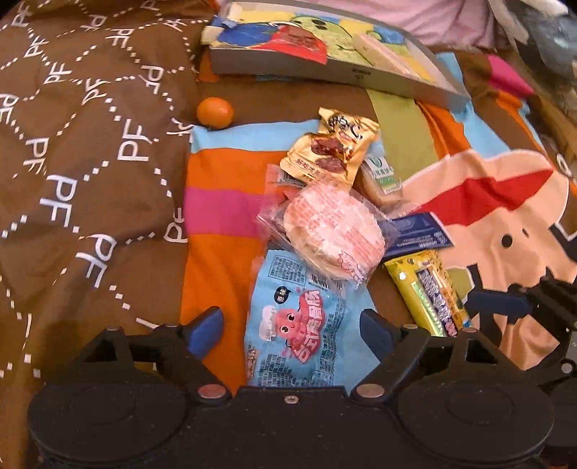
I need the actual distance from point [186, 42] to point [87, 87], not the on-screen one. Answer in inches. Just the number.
5.1
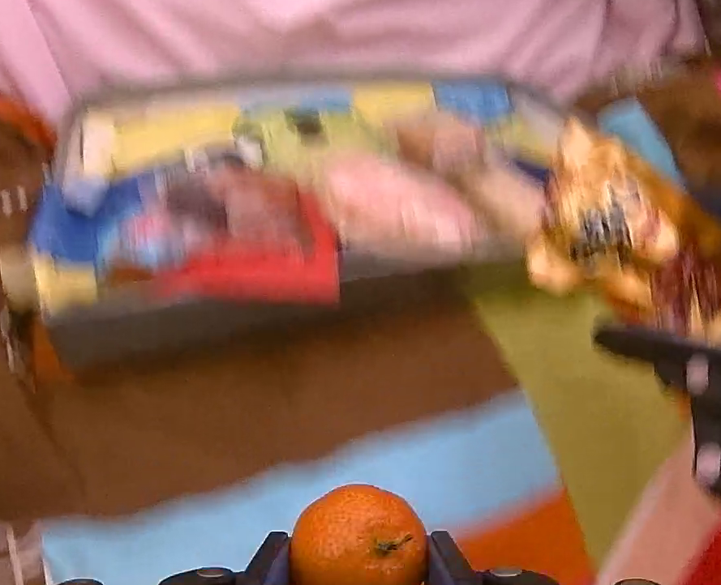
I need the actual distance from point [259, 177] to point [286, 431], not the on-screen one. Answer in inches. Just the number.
5.7
